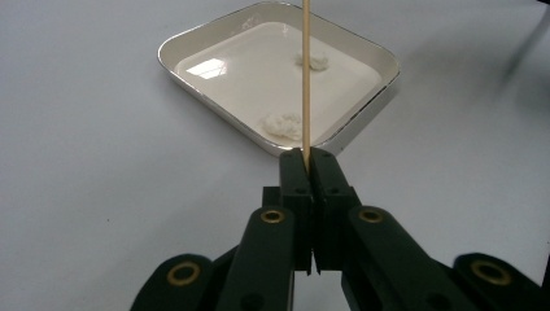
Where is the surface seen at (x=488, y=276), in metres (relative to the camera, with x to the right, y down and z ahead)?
(0.042, 0.024, 0.055)

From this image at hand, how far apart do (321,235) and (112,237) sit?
0.115 meters

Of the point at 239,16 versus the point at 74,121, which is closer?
the point at 74,121

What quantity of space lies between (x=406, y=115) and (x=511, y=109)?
3.86 inches

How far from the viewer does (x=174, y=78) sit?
0.652 feet

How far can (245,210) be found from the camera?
0.154 meters

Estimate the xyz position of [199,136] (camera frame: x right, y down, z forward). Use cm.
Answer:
(-5.0, -1.2, 18.4)

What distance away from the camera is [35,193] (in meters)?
0.149

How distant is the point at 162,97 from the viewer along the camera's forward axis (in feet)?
0.666

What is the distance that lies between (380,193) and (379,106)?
0.081 m

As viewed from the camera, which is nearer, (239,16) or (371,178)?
(371,178)

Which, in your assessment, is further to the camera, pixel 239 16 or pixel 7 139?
pixel 239 16

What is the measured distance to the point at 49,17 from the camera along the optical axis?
10.00 inches

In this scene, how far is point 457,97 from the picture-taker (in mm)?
237

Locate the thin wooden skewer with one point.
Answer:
(305, 78)

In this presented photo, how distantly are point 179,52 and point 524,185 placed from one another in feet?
0.867

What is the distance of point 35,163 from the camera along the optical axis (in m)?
0.160

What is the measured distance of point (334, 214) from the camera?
2.87 inches
